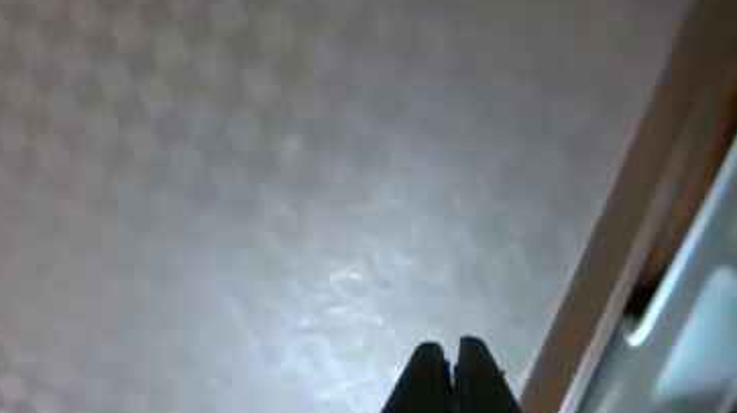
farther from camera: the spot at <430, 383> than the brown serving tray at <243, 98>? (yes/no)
No.

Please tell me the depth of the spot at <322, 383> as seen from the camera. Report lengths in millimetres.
Depth: 234 millimeters.

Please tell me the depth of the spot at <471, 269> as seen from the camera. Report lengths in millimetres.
Depth: 210 millimeters.

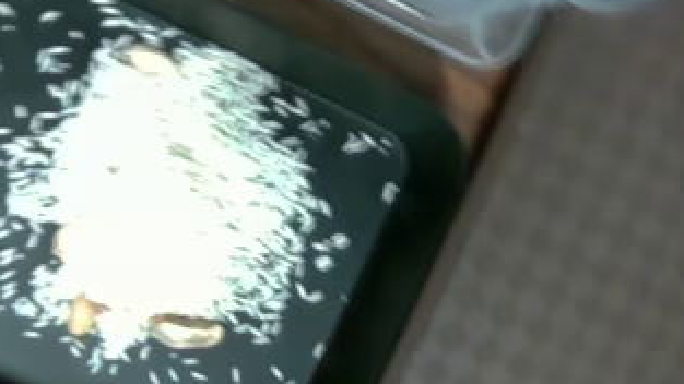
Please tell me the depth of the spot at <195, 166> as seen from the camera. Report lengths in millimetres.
Depth: 283 millimeters.

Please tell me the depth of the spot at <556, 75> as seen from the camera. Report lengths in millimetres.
Depth: 314 millimeters.

